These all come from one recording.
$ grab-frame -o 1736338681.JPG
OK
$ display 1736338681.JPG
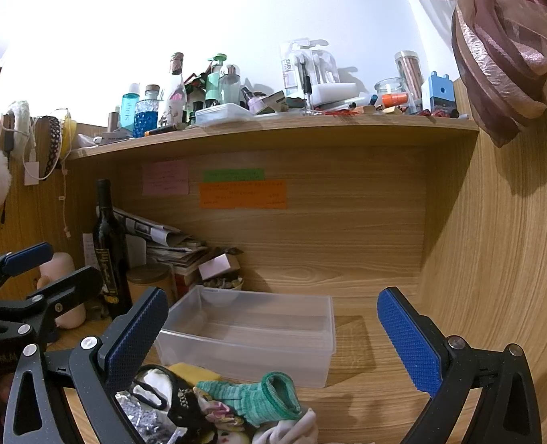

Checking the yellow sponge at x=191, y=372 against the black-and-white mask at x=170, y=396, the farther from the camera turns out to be the yellow sponge.
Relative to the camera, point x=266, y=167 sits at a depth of 52.5 cm.
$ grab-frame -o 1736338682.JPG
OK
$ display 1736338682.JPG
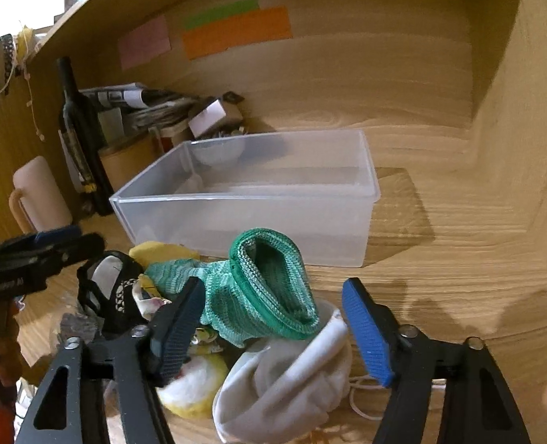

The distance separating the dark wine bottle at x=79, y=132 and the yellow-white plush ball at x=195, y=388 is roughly 38.3 cm.
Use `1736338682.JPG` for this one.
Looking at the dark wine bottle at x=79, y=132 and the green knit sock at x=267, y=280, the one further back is the dark wine bottle.
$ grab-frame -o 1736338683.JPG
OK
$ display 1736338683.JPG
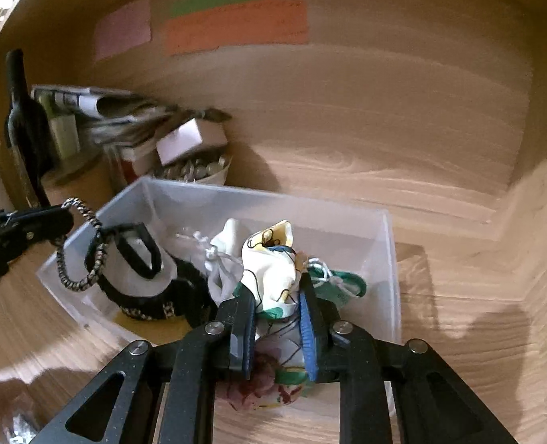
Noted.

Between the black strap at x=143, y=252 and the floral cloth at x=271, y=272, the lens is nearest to the floral cloth.
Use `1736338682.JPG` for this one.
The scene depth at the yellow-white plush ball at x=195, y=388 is 10.6 cm.
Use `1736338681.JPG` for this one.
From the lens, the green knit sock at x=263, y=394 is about 19.5 cm away.
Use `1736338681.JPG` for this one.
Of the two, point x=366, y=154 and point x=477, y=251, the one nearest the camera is point x=477, y=251.
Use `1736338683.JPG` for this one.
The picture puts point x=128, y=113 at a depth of 26.9 cm.
